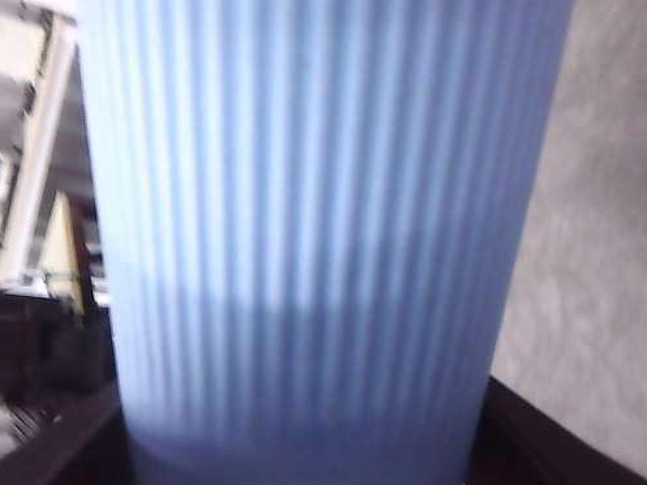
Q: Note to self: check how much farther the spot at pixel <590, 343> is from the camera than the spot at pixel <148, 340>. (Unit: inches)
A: Roughly 5 inches.
